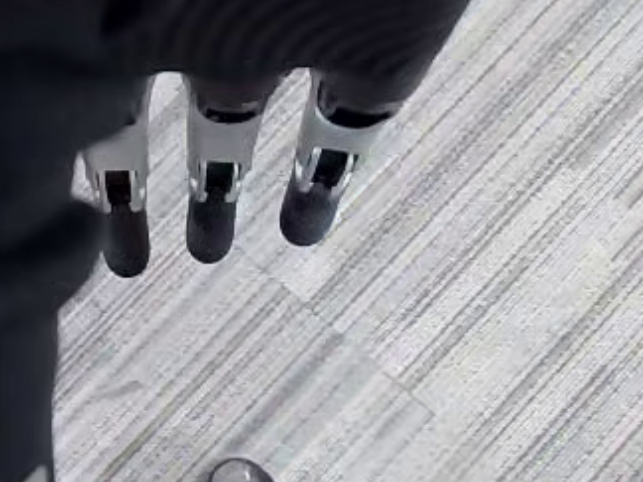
Which has the larger distance to the camera, the point at (409, 235) or the point at (112, 377)?
point at (409, 235)

Which has the larger distance to the camera, the point at (334, 40) or the point at (604, 74)?
point at (604, 74)

Which has the larger distance to the camera, the point at (489, 481) or the point at (217, 175)?
point at (489, 481)

At what distance from the camera does the point at (532, 102) appear? Measure in mm.
703

What's the 3D distance the point at (334, 40) to the point at (112, 377)? Measure in mm.
533

